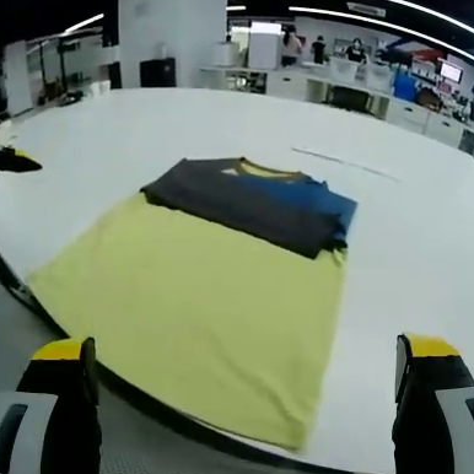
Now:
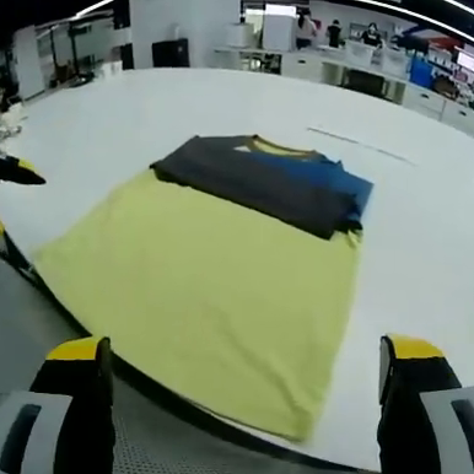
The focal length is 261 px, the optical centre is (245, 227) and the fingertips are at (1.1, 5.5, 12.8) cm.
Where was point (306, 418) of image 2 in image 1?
[299, 428]
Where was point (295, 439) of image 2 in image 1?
[290, 447]
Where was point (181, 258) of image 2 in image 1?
[172, 281]
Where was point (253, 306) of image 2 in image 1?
[243, 325]
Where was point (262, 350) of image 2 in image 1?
[253, 366]
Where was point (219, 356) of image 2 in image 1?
[211, 372]
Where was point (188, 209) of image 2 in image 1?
[177, 233]
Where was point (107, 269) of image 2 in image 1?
[100, 292]
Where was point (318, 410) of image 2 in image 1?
[311, 421]
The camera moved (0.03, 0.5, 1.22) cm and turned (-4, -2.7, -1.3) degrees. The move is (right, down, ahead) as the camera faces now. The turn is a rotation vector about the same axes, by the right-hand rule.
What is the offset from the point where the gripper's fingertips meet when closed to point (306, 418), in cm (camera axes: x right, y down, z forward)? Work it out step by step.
Same point in image 1: (299, 428)
Lens distortion: too large to triangulate
Depth by eye ~ 16.1 cm
Right of the camera ~ 4.8 cm
Down from the camera ~ 15.2 cm
Offset = (right, down, depth) - fingertips = (4.8, 15.2, 16.1) - (1.1, 5.5, 12.8) = (3.7, 9.7, 3.3) cm
Between the fingers? no
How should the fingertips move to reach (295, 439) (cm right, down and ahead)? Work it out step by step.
Same point in image 1: (290, 447)
Lens distortion: too large to triangulate
Depth by eye ~ 15.0 cm
Right of the camera ~ 3.9 cm
Down from the camera ~ 16.5 cm
Offset = (right, down, depth) - fingertips = (3.9, 16.5, 15.0) - (1.1, 5.5, 12.8) = (2.8, 11.0, 2.2) cm
Between the fingers? no
